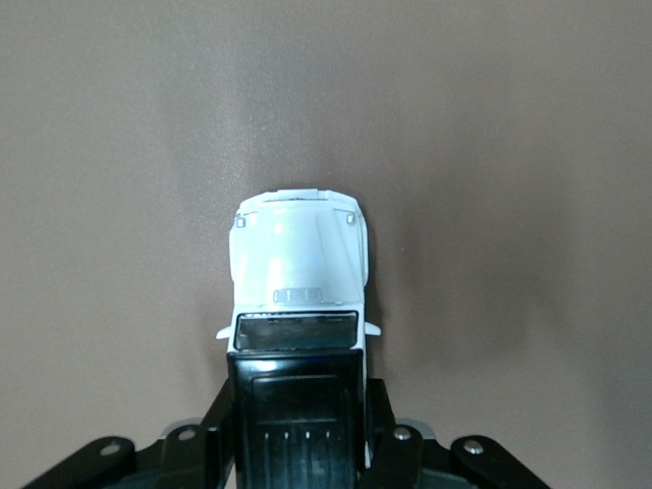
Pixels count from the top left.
[INFO] est. distance point [201, 202] to point [251, 125] (millimetres): 39
[INFO] point [24, 310] depth estimate (millimetres): 175
[INFO] point [625, 50] depth estimate (millimetres): 160
[INFO] direct distance point [453, 134]–point [369, 83] (millimetres): 41
[INFO] Distance (point [625, 50], point [24, 310]) (millimetres): 279
[INFO] point [299, 255] z-depth (millimetres): 137
[INFO] point [453, 134] camera distance (millimetres): 165
